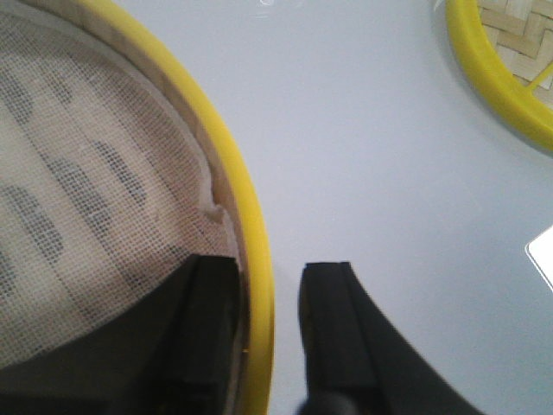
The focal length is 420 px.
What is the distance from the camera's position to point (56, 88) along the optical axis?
197 mm

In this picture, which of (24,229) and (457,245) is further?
(457,245)

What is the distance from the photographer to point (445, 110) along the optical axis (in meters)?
0.303

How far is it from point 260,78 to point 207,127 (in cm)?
13.0

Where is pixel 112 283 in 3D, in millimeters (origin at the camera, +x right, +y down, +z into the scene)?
(-68, 39, 177)

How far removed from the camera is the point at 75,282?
0.572 ft

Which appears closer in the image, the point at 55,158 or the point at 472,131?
the point at 55,158

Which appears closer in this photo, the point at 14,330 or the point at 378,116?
the point at 14,330

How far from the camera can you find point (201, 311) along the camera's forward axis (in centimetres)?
8.8

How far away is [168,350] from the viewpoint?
7.6cm

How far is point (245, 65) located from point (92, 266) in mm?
162

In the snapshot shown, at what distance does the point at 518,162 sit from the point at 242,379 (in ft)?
0.861

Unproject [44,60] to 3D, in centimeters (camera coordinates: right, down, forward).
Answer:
(-10.8, -5.9, 19.8)

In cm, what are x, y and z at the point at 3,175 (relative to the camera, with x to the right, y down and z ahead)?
(-11.8, -0.6, 18.4)

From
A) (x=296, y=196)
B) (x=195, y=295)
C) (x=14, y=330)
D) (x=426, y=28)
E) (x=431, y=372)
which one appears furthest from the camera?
(x=426, y=28)

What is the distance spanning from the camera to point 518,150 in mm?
305

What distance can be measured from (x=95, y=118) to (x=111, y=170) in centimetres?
2.6

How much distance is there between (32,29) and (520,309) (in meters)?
0.307

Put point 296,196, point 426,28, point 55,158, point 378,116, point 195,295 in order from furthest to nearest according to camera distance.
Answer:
point 426,28 > point 378,116 > point 296,196 > point 55,158 > point 195,295

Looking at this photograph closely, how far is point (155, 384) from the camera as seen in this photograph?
0.071m

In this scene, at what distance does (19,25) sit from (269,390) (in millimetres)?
191

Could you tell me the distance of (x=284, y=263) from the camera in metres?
0.238

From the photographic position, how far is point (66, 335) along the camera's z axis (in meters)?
0.165
